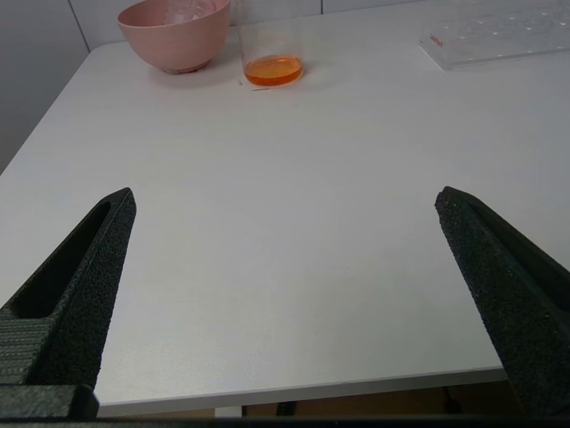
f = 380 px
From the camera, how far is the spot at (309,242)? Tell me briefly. Somewhere near 28.5 cm.
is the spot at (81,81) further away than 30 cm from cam Yes.
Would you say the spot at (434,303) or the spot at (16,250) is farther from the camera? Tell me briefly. That's the spot at (16,250).
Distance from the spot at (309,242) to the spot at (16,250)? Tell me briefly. They're about 24.1 cm apart.
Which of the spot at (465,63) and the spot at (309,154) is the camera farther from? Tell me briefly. It would be the spot at (465,63).
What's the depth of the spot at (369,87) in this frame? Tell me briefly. Close to 43.3 cm.
